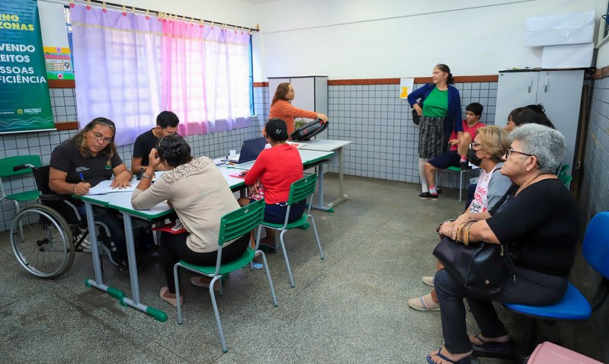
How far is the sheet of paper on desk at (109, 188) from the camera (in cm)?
280.5
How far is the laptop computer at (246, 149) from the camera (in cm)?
376.0
